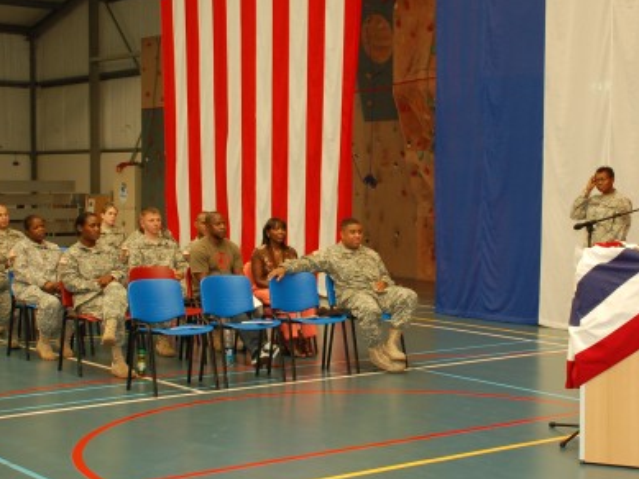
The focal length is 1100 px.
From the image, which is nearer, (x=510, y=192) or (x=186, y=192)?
(x=510, y=192)

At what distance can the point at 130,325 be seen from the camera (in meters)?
8.91

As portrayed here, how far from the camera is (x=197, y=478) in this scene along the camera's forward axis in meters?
5.91

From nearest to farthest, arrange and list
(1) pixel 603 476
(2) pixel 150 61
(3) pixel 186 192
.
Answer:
(1) pixel 603 476 → (3) pixel 186 192 → (2) pixel 150 61

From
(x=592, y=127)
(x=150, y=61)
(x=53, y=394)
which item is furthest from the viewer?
(x=150, y=61)

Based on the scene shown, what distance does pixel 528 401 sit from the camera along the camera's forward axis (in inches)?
320

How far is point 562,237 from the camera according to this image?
12.4 metres

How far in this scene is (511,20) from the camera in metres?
12.9

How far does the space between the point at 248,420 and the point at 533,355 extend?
155 inches

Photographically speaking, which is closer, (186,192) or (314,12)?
(314,12)

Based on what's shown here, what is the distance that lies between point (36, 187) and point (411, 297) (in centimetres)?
1788

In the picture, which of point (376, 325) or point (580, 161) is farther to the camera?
point (580, 161)

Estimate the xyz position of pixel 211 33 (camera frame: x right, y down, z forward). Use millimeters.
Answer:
(-1481, -2820, 15038)

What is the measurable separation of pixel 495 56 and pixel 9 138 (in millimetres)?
18380

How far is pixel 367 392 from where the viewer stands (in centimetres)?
851

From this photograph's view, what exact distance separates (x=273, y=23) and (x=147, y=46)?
10.8 meters

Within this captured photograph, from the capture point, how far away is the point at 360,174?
19766 millimetres

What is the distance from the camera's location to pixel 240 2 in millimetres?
14493

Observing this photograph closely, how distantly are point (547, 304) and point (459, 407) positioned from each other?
4.87m

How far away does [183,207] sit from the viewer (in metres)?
15.9

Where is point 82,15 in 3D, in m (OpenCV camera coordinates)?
(-5.84, -5.54, 27.25)

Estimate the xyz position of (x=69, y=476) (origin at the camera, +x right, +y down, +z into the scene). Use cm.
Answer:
(-134, 128, 595)

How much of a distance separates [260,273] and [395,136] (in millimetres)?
9088
